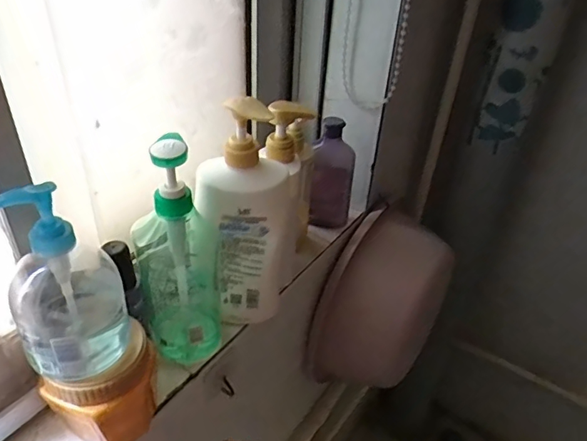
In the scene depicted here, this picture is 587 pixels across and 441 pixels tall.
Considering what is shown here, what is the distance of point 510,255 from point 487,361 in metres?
0.30

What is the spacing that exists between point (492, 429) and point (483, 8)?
3.943 ft

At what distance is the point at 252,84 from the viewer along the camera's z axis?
626 mm

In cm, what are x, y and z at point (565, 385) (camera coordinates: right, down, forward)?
(72.8, 44.2, 132.3)

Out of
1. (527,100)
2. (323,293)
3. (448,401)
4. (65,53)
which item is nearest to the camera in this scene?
(65,53)

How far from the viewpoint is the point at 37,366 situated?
1.317 feet

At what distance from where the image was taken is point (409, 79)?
34.53 inches

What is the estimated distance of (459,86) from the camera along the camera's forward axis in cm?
85.4

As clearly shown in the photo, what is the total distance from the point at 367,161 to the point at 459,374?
0.90 metres

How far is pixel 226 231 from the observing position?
1.776ft

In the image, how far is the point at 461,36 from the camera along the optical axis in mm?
794

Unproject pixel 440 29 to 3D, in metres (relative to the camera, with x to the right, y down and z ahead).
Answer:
(0.238, -0.309, 0.802)

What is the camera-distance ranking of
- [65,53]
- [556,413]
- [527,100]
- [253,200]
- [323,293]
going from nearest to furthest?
1. [65,53]
2. [253,200]
3. [323,293]
4. [527,100]
5. [556,413]

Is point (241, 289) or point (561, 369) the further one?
point (561, 369)

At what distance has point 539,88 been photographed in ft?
2.77

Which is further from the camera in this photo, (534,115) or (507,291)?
(507,291)

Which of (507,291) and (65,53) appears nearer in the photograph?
(65,53)

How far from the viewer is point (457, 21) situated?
77.9 centimetres

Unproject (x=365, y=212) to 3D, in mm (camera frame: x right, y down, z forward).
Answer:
(119, -13, 819)

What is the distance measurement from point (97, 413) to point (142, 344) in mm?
67

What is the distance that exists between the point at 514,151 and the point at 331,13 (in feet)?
1.47

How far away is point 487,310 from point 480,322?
4.7cm

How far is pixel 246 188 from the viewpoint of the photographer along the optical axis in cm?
49.6
